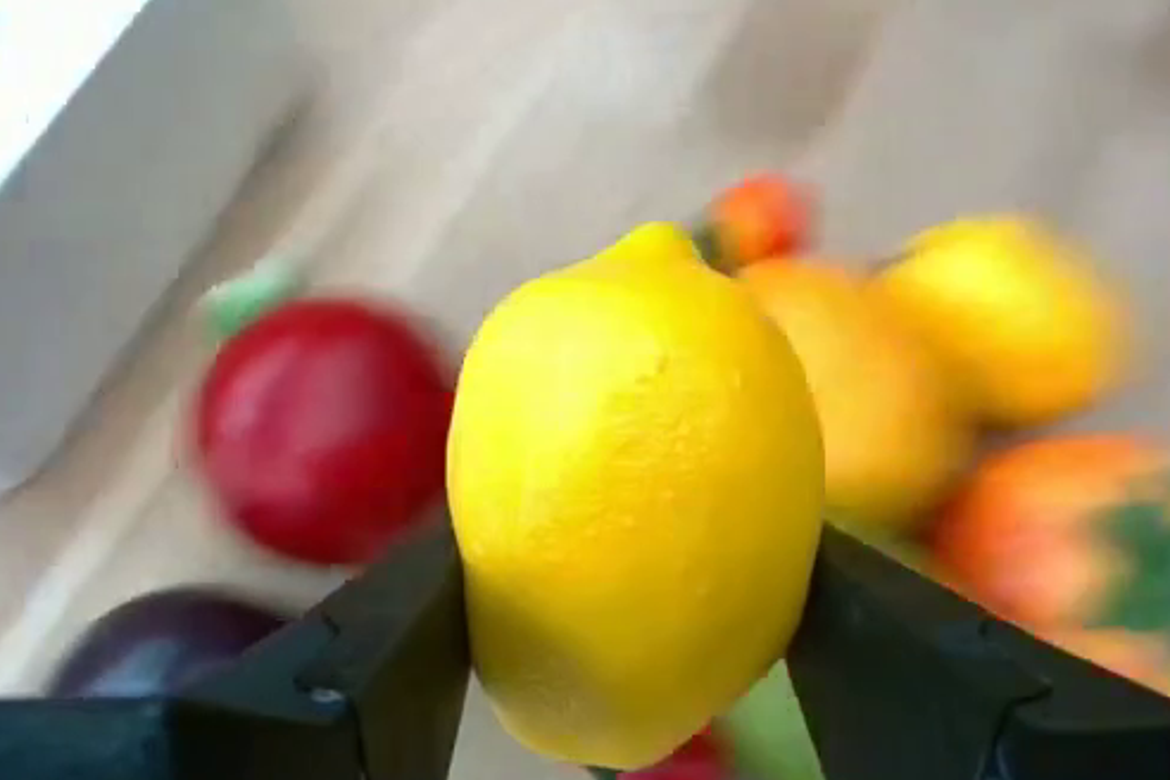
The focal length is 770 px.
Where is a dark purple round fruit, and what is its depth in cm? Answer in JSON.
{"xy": [181, 628], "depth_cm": 17.3}
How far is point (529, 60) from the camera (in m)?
0.266
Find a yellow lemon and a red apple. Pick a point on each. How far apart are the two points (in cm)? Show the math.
Yellow lemon: pixel (636, 450), depth ~ 8.1 cm
Red apple: pixel (324, 410), depth ~ 17.3 cm
Difference across the image ~ 6.2 cm
Depth difference = 17.3 - 8.1 = 9.2 cm
Total distance = sqrt(difference across the image**2 + depth difference**2) = sqrt(6.2**2 + 9.2**2) = 11.1 cm
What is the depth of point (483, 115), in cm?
25.9
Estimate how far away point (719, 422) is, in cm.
8.1
